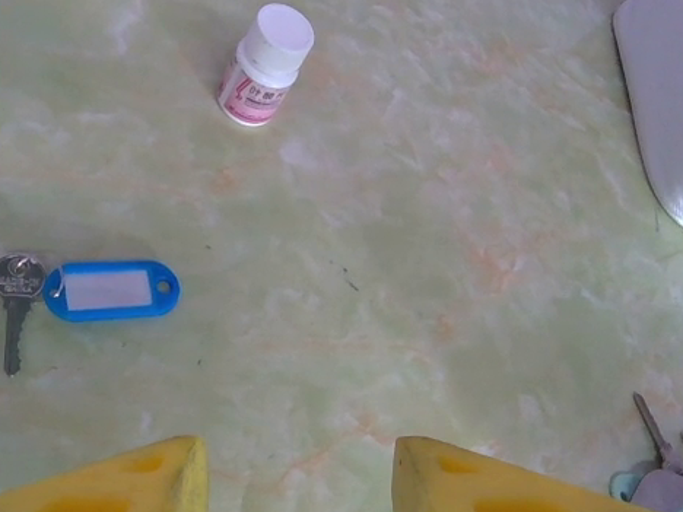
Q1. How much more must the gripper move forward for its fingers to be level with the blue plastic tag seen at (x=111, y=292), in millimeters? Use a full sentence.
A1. Moving straight along its axis, the tool tip reaches the level of the blue plastic tag seen at (x=111, y=292) after 104 mm.

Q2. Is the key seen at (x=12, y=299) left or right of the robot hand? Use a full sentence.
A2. To center on the key seen at (x=12, y=299), the arm must translate left.

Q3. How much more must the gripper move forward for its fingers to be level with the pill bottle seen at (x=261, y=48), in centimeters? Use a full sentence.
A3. Along where the gripper points, the separation between its tips and the pill bottle seen at (x=261, y=48) is 17.2 cm.

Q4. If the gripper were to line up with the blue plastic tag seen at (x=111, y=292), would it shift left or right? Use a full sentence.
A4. The lateral correction needed for the blue plastic tag seen at (x=111, y=292) is to the left.

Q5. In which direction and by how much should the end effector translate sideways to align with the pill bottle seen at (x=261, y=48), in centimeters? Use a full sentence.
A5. Compared with the fingertips, the pill bottle seen at (x=261, y=48) sits off to the side by 1.7 cm to the left.

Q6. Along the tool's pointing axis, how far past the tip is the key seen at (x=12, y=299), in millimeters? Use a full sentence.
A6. In the gripper's forward direction, the gap from the tips to the key seen at (x=12, y=299) measures 91 mm.

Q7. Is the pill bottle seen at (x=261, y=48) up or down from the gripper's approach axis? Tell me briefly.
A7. Move the gripper up.

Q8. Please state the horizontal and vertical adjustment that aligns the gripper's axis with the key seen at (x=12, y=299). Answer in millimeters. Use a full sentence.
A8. The gripper should go 99 mm to the left and 37 mm down.

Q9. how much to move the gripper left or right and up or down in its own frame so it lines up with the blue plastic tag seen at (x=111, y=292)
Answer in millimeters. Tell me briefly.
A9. Go 69 mm to the left and 42 mm down.

